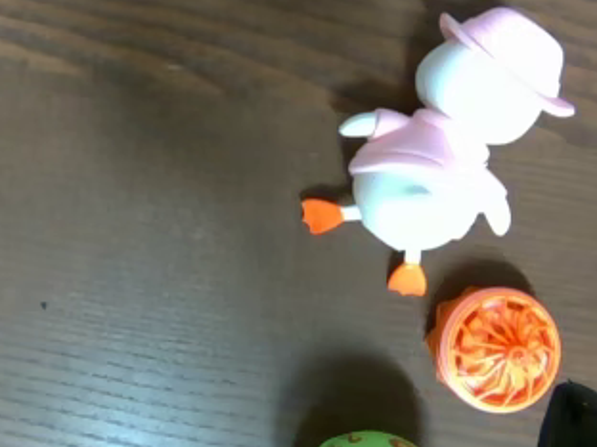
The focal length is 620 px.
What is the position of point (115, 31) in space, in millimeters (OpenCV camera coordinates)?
(-82, -87, 269)

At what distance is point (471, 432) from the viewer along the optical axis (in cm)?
29.4

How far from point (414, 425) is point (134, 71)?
0.665 feet

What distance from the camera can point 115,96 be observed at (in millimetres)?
269

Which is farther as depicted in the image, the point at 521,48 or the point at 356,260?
the point at 356,260

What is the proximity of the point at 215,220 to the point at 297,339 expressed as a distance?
2.53 inches

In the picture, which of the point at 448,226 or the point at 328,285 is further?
the point at 328,285

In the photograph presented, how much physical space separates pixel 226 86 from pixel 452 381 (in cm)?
16.0

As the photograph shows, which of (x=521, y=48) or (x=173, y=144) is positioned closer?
(x=521, y=48)

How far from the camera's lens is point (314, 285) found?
0.283 metres

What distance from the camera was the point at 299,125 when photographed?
28.3 centimetres

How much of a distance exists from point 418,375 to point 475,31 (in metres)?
0.150

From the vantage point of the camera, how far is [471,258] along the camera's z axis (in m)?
0.295

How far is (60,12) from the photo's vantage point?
0.871 ft

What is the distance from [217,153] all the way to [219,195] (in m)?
0.019

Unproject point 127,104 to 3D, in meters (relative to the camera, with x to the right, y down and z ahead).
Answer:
(-0.077, -0.054, 0.270)

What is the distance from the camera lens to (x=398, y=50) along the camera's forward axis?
291mm

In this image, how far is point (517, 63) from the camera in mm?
243

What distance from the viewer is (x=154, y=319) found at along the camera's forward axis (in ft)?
0.889

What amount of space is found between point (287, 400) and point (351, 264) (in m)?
0.067

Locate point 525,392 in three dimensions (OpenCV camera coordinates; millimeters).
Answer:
(93, 70, 271)
